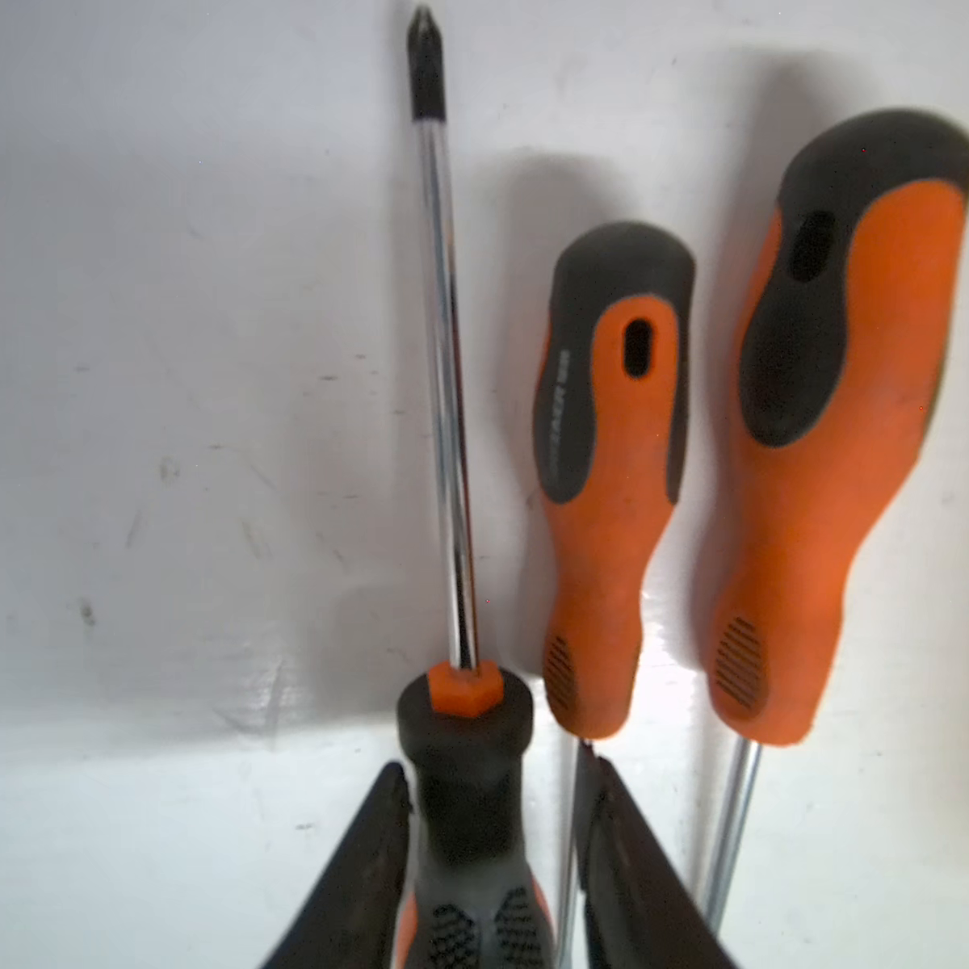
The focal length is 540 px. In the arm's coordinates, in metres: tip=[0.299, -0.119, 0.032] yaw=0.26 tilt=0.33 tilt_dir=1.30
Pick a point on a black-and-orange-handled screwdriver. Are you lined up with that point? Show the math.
Black-and-orange-handled screwdriver: pixel (467, 805)
Going straight down, the gripper lands at: (493, 782)
Offset right in the image ~ -0.004 m
Offset up in the image ~ 0.000 m
Image right, in the arm's axes = (cos(yaw), sin(yaw)) = (cos(0.26), sin(0.26)) = (0.966, 0.257)
Image up, in the arm's axes = (-sin(yaw), cos(yaw)) = (-0.257, 0.966)
Move = offset right * image right + offset up * image up = -0.004 * (0.966, 0.257) + 0.000 * (-0.257, 0.966) = (-0.004, -0.001) m
Goal = tip + move = (0.299, -0.119) + (-0.004, -0.001) = (0.295, -0.120) m
Length of the move = sqrt((-0.004)**2 + (-0.001)**2) = 0.004 m
Lined up (within 0.02 m)? 0.004 < 0.02, so yes
